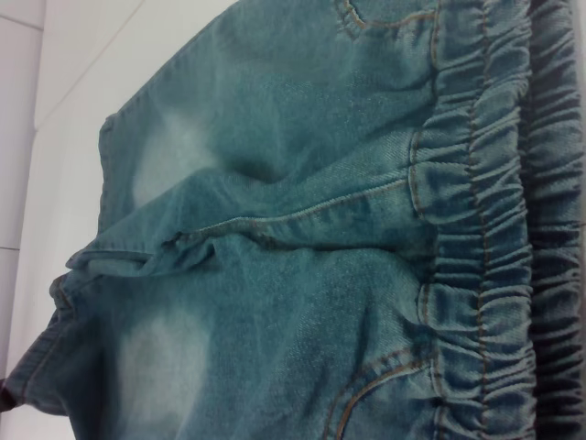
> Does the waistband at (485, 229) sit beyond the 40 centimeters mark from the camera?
No
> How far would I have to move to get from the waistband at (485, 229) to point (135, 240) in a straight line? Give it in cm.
31.4 centimeters
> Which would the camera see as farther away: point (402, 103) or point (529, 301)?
Point (402, 103)
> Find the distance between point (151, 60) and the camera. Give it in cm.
56.0 centimeters
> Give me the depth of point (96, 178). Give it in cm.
64.3 centimeters
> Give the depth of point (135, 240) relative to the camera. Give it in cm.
45.2 centimeters
